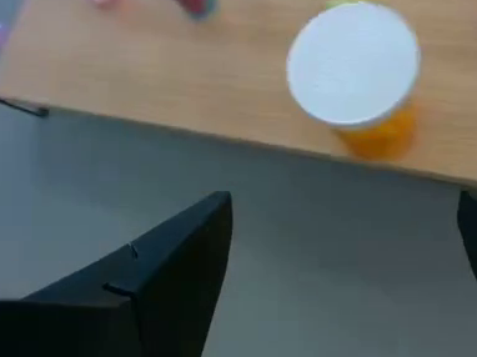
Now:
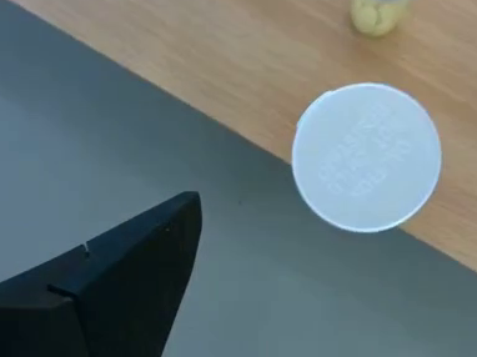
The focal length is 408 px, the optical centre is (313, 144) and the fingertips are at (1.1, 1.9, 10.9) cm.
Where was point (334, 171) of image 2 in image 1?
[326, 80]
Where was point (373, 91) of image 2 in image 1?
[340, 10]
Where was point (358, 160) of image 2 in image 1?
[344, 64]
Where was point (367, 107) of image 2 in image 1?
[342, 24]
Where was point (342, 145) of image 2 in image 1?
[329, 59]
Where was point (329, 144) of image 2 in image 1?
[318, 63]
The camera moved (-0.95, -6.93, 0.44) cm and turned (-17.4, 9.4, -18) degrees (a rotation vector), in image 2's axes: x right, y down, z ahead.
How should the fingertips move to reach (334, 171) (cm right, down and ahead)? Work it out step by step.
Match in image 1: (326, 80)
Lens distortion: small
Corrected for the turn = (326, 80) rotated by (17.4, -9.4, 18) degrees = (299, -59)
Shift in y = -59 − 171 = -230 px
Pixels from centre = -59 − 144 = -203 px
Depth = (focal length × move down − pixels from centre × move ahead) / shift = (408 × (-6.93) − (-203) × 0.44) / (-230) = (-2827.44 − (-89.32)) / (-230) = -2738.12 / (-230) = 11.9 cm
Right of the camera = (x − centre x) × depth / focal length = (334 − 313) × 11.9 / 408 = 0.6 cm
Down from the camera = (y − centre y) × depth / focal length = (171 − 144) × 11.9 / 408 = 0.8 cm
Offset = (right, down, depth) − fingertips = (0.6, 0.8, 11.9) − (1.1, 1.9, 10.9) = (-0.5, -1.1, 1.0) cm
Would the fingertips close on that exact spot? maybe
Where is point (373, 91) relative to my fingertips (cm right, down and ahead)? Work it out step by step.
Match in image 1: (340, 10)
Lens distortion: small
Corrected for the turn = (340, 10) rotated by (17.4, -9.4, 18) degrees = (340, -137)
Shift in y = -137 − 91 = -228 px
Pixels from centre = -137 − 144 = -281 px
Depth = (focal length × move down − pixels from centre × move ahead) / shift = (408 × (-6.93) − (-281) × 0.44) / (-228) = (-2827.44 − (-123.64)) / (-228) = -2703.8 / (-228) = 11.9 cm
Right of the camera = (x − centre x) × depth / focal length = (373 − 313) × 11.9 / 408 = 1.8 cm
Down from the camera = (y − centre y) × depth / focal length = (91 − 144) × 11.9 / 408 = -1.5 cm
Offset = (right, down, depth) − fingertips = (1.8, -1.5, 11.9) − (1.1, 1.9, 10.9) = (0.7, -3.4, 1.0) cm
Would the fingertips close on that exact spot? no
